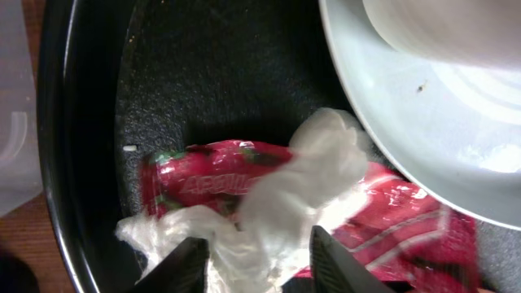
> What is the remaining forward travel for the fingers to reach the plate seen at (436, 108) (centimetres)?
2.5
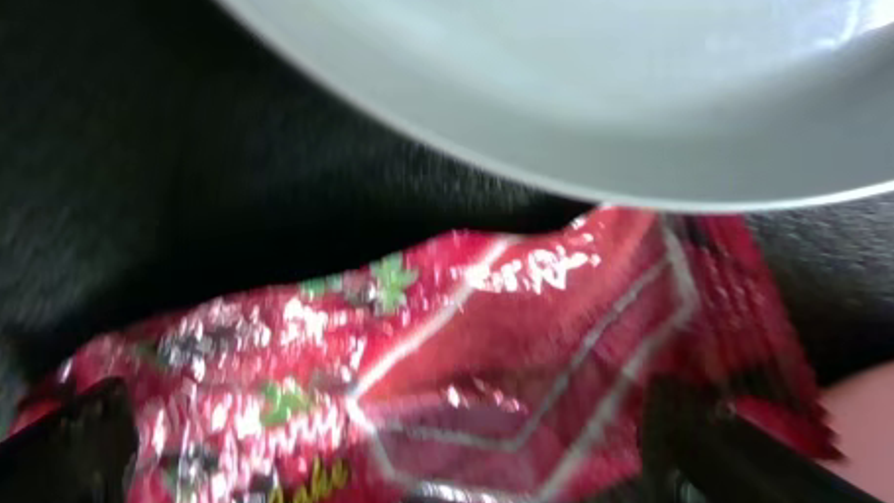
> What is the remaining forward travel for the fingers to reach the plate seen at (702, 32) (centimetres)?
2.8
